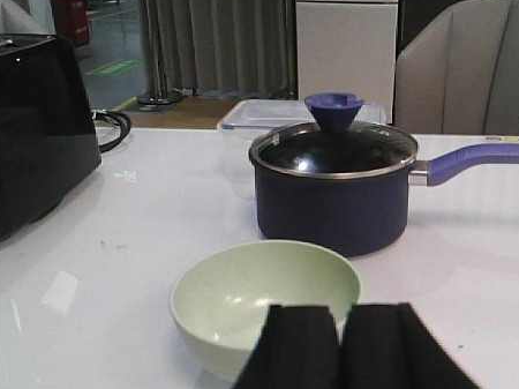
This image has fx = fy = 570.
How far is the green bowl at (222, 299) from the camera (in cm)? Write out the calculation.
Actual size ≈ 13.5 cm
Edges: (182, 337), (343, 257)
Size in the image = sqrt((343 - 182)^2 + (337 - 257)^2) = 180 px
Depth = focal length * actual size / size in the image = 570 * 13.5 / 180 = 42.8 cm
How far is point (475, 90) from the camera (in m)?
1.62
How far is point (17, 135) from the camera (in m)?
0.58
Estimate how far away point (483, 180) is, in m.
0.75
